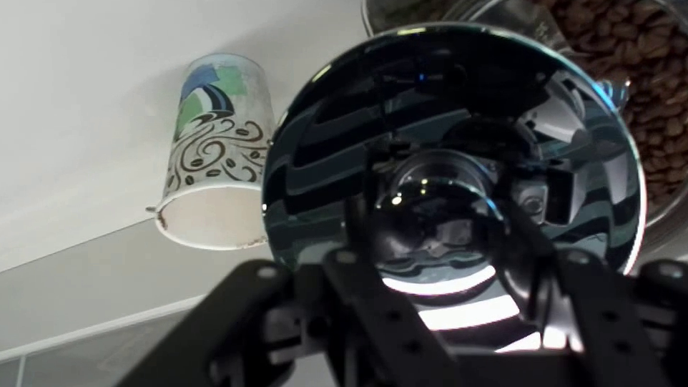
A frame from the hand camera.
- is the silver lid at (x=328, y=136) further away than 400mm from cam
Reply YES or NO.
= NO.
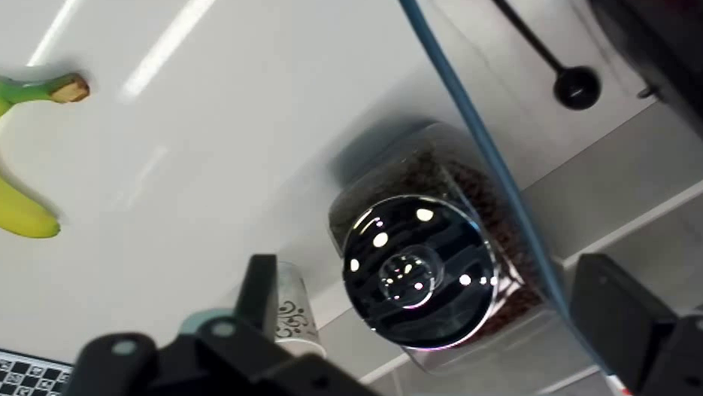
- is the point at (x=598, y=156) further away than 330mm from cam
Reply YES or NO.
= YES.
